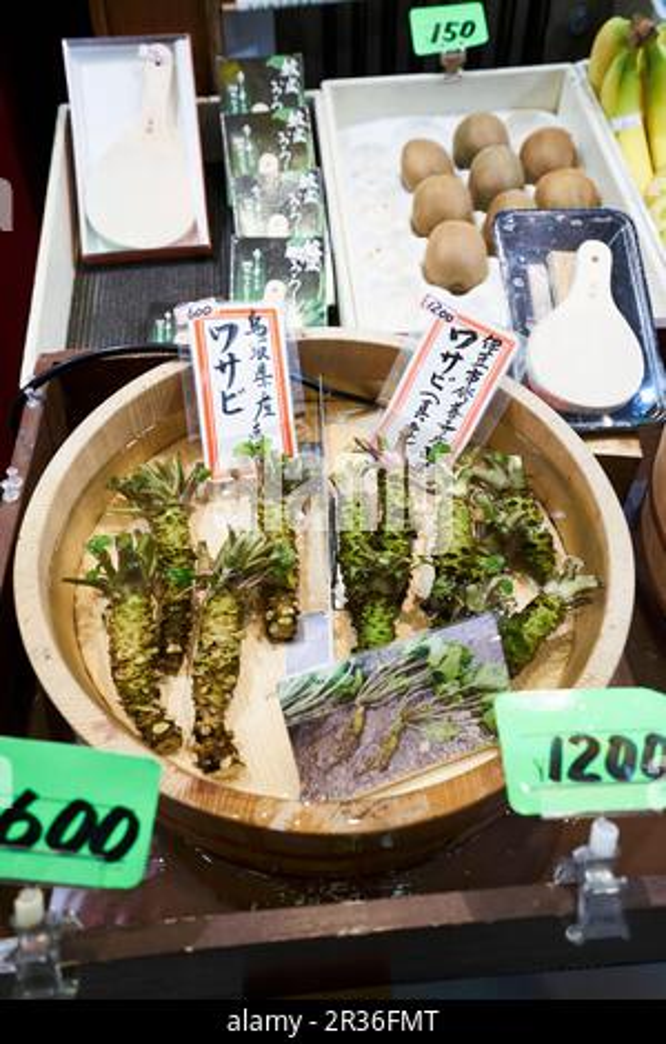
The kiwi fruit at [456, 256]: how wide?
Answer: 0.2 ft
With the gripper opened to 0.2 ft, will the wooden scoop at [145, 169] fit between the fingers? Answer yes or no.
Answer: No
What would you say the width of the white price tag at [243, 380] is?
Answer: 0.2 ft
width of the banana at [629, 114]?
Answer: 0.1 ft
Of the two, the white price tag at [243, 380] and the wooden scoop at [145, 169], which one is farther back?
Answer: The wooden scoop
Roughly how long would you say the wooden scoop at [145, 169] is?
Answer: 0.6 ft
